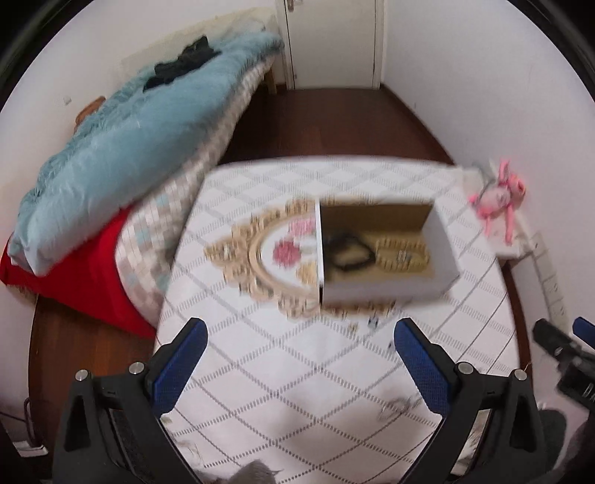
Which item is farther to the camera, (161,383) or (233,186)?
(233,186)

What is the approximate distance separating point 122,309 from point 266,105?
6.190 feet

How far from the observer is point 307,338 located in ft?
0.907

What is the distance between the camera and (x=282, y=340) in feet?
0.910

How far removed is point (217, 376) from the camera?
0.254 m

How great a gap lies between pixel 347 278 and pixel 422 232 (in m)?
0.154

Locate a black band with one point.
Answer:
(348, 250)

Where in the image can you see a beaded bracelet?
[404, 251]

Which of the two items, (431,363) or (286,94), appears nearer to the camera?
(431,363)

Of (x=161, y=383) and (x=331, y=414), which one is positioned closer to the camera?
(x=161, y=383)

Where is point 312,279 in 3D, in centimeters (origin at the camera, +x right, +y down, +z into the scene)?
(1.8, 3.6, 32.0)

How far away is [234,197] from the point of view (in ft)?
1.371

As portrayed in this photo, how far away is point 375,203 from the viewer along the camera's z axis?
29.8 centimetres

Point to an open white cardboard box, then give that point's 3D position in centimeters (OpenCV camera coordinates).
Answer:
[443,242], at (19.9, -1.4, 27.1)

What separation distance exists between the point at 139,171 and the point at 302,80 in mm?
2106

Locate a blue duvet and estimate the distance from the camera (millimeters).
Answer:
(123, 149), 327 millimeters

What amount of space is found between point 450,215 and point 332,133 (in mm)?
1170

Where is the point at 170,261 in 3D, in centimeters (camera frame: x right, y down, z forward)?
(-25.5, 1.7, 40.1)

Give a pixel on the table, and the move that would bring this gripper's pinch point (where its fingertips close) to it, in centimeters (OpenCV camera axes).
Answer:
(283, 372), offset (-2.0, 11.3, 12.5)

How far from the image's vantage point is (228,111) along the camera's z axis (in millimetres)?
668

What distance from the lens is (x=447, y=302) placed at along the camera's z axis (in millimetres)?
279

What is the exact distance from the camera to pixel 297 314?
29.4 cm
